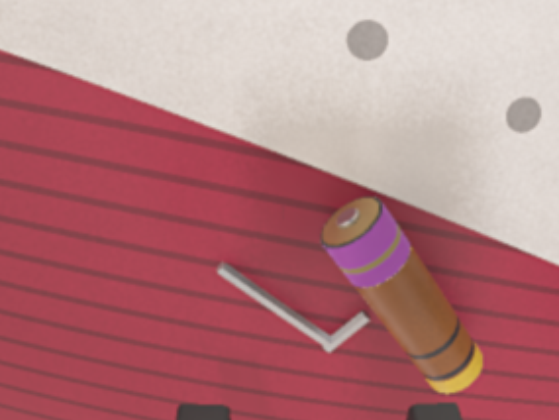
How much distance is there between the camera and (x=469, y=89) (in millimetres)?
114

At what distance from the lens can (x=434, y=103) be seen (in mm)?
115

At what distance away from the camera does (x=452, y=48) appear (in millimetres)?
110

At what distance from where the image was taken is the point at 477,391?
0.155 m

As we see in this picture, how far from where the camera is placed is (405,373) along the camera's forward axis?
0.151 metres

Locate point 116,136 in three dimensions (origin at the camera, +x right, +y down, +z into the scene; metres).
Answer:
(-0.032, -0.015, 0.119)

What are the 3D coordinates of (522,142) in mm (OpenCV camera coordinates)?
(50, -14, 119)

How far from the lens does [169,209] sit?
0.418 feet

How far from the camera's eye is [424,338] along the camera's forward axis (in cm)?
12.6

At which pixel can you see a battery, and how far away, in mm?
[403,293], 120 mm

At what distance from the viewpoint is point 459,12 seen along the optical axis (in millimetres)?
106

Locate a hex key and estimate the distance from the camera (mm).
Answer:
[293,315], 138 mm
